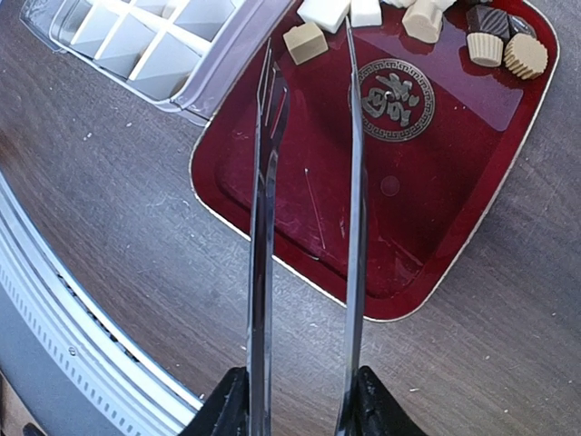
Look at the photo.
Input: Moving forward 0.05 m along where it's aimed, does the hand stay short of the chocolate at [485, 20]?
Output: yes
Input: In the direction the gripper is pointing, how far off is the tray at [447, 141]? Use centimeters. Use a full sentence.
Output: The tray at [447, 141] lies ahead of the gripper tips, along the gripper axis, by 11.2 cm.
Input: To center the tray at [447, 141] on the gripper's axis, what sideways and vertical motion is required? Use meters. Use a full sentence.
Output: The in-plane displacement from the gripper axis to the tray at [447, 141] amounts to 0.091 m right and 0.061 m up.
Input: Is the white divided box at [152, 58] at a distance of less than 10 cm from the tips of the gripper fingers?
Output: no
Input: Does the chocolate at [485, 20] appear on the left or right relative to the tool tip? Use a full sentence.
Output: The side of the gripper that the chocolate at [485, 20] is on is the right.
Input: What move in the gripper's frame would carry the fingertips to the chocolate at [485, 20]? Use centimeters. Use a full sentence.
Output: In the gripper's frame, the offset from the fingertips to the chocolate at [485, 20] is 11.9 cm right, 14.3 cm up and 11.7 cm forward.
